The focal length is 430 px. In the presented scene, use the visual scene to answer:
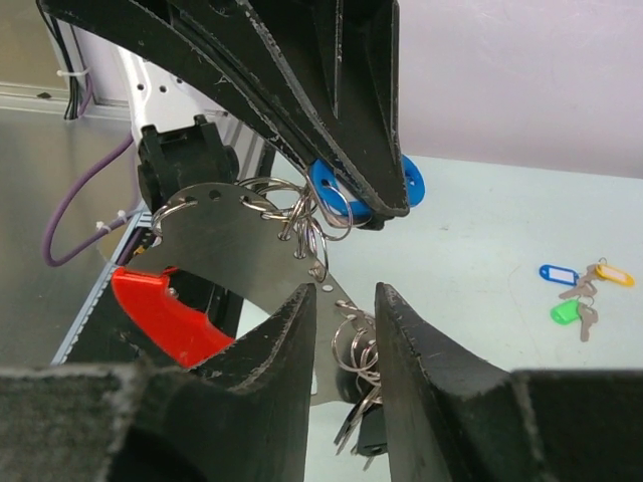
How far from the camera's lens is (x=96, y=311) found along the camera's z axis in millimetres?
431

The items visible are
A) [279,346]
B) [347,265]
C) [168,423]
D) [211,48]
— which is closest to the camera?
[168,423]

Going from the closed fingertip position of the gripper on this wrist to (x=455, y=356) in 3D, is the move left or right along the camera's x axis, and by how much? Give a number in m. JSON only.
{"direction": "right", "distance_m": 0.017}

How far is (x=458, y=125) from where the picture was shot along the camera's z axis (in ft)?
2.378

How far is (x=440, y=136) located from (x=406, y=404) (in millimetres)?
725

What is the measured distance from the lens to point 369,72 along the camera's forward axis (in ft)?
0.496

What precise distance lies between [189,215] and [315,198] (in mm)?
47

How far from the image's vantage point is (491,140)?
29.14 inches

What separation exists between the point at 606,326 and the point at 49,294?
59.6cm

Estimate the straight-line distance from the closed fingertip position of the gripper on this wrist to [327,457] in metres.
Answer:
0.257

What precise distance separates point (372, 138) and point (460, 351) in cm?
7.9

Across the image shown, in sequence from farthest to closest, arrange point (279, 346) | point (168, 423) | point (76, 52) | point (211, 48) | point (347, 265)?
point (76, 52)
point (347, 265)
point (211, 48)
point (279, 346)
point (168, 423)

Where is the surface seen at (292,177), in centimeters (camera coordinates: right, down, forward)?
(-3.9, -8.9, 61.2)

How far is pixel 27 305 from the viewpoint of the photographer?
0.437 metres

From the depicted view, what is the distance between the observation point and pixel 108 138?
2.171 feet

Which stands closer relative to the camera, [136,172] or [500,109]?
[136,172]

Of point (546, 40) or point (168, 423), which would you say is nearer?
point (168, 423)

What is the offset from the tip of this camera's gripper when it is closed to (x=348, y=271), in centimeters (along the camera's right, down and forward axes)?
(2.3, 1.8, 35.0)

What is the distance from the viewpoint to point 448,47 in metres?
0.640

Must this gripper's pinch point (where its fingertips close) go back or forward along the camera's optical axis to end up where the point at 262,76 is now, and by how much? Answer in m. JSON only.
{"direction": "back", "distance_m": 0.023}

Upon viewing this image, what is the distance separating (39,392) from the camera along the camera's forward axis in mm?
35

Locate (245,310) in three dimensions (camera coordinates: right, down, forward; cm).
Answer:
(-7.8, 7.2, 45.2)

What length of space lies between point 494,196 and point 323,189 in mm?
558

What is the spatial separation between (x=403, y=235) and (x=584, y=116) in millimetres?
419

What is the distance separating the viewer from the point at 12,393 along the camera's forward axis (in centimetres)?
3.5

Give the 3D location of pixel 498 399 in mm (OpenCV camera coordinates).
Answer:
(16, 15, 39)

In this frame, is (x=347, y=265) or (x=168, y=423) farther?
(x=347, y=265)
